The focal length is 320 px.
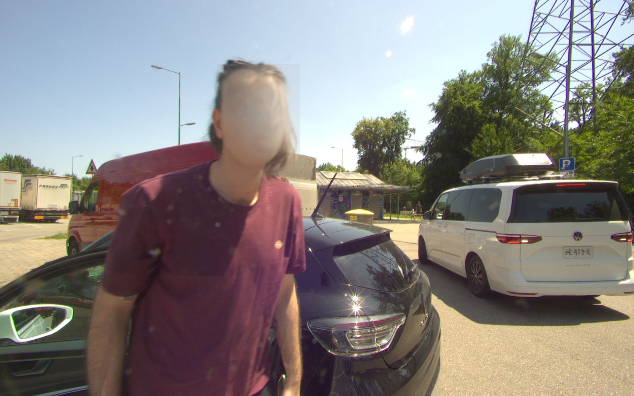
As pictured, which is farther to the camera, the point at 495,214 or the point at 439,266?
the point at 439,266

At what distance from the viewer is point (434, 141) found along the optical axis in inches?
1969

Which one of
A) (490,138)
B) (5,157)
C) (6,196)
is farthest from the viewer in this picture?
(5,157)

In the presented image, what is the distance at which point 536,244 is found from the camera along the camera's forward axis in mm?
4404

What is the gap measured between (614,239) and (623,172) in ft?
41.7

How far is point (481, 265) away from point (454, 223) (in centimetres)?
119

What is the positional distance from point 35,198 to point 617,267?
36091 millimetres

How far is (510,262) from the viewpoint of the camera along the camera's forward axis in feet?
14.9

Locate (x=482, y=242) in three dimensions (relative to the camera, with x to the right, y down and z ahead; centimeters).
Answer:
(266, 60, 520)

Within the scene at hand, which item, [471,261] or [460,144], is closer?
[471,261]

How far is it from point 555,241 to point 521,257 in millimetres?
472

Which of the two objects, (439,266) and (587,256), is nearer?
(587,256)

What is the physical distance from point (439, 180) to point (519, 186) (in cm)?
4971

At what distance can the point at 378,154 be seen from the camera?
214 ft

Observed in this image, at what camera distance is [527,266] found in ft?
14.6

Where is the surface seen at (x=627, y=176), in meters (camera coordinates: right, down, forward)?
(12.81, -1.10, 13.39)

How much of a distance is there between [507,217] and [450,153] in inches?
1998

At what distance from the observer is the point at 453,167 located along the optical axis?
159 feet

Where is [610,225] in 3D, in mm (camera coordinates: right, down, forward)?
(3970, 284, 4397)

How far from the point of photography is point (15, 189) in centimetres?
2518

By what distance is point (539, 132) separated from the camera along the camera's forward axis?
2048 inches

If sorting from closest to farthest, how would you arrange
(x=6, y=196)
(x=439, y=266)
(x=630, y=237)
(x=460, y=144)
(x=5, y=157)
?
(x=630, y=237) → (x=439, y=266) → (x=6, y=196) → (x=460, y=144) → (x=5, y=157)

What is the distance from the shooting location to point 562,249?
14.6 ft
